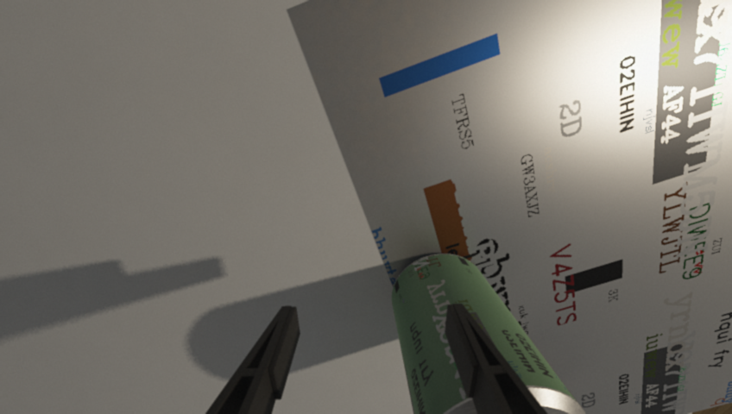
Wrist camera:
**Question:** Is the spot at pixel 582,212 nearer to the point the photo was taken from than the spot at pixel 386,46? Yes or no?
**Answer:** no

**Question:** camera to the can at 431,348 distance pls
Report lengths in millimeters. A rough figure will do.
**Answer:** 139 mm

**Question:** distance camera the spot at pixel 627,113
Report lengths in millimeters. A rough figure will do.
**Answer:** 176 mm

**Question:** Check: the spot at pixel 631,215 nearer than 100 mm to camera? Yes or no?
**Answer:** no

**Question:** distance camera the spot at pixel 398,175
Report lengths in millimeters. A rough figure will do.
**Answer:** 184 mm

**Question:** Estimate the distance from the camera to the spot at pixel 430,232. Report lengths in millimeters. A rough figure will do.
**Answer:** 201 mm

